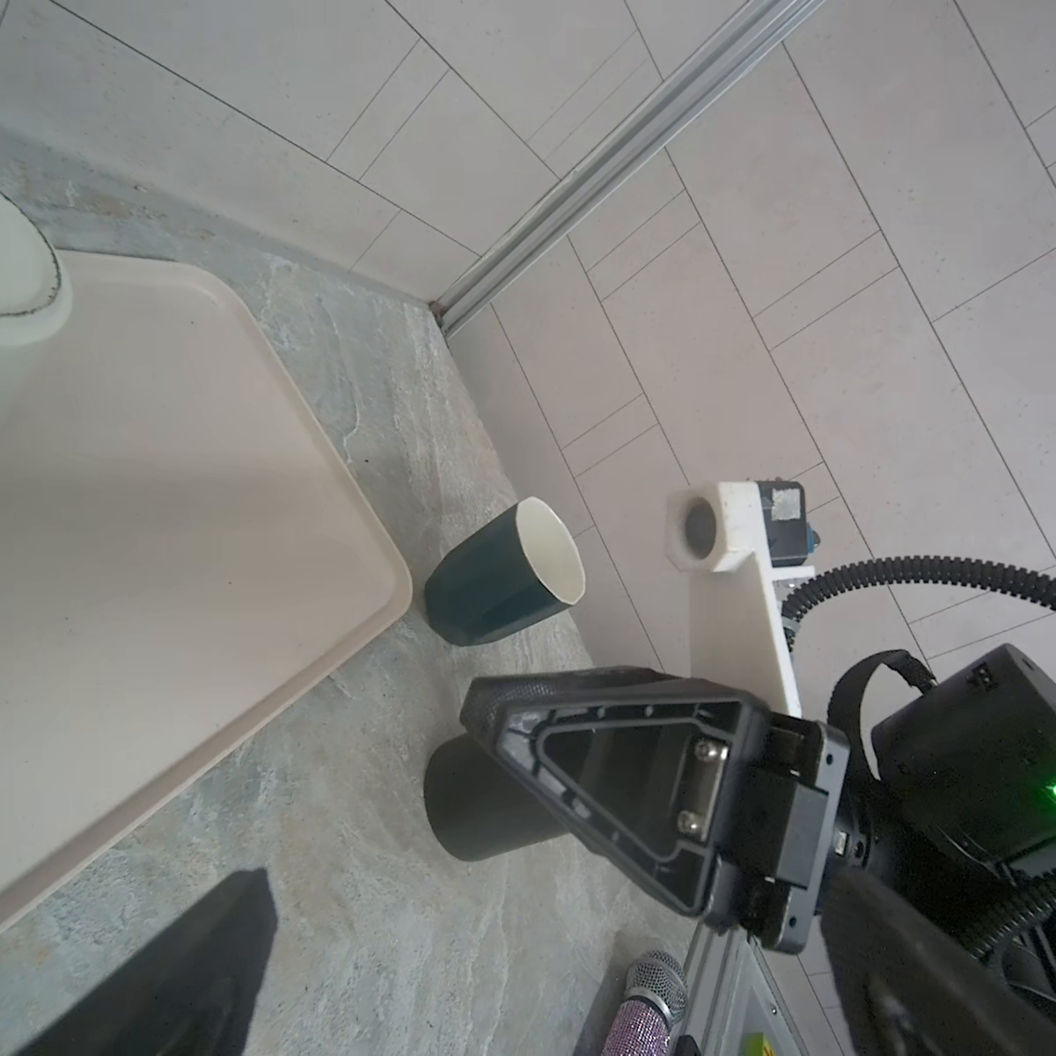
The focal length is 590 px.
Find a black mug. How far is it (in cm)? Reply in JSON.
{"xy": [509, 577], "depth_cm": 41.6}
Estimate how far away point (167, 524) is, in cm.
32.6
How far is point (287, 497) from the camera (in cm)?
40.2
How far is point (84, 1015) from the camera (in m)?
0.06
